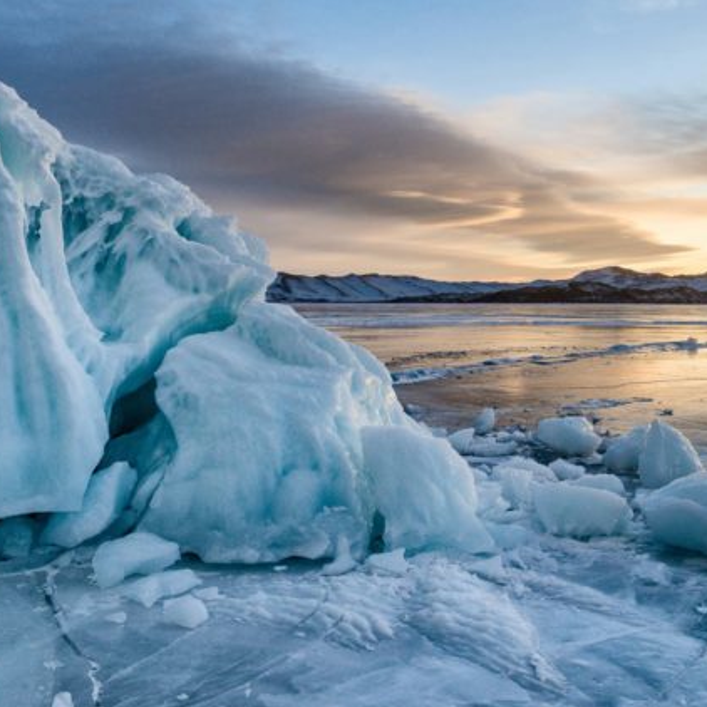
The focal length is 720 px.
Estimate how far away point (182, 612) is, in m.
3.240
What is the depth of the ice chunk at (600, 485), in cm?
530.1
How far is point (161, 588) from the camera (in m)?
3.535
